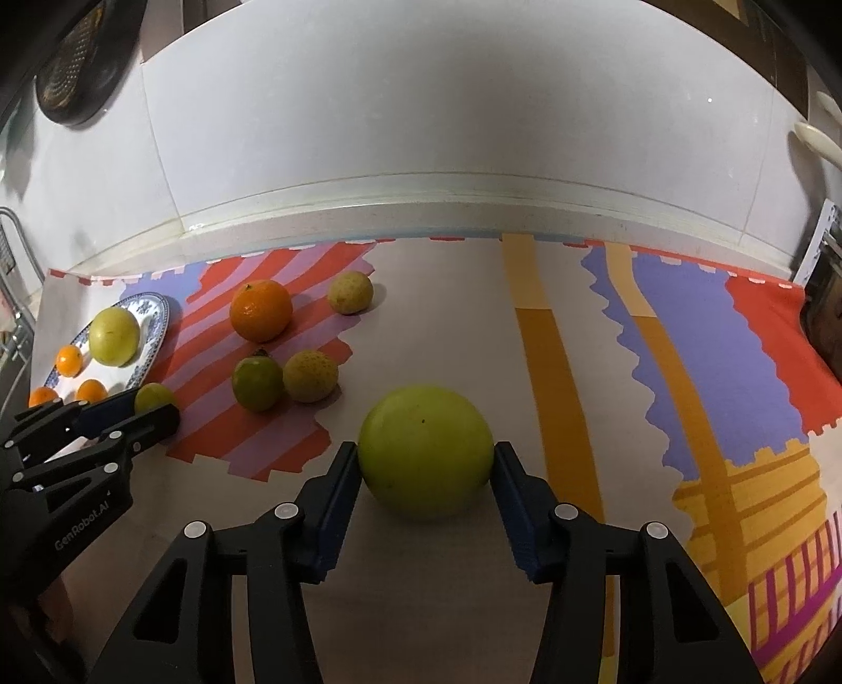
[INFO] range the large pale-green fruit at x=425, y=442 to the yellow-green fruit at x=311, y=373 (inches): 3.0
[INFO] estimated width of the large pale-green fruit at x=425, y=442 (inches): 1.7
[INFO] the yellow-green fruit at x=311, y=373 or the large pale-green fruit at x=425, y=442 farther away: yellow-green fruit
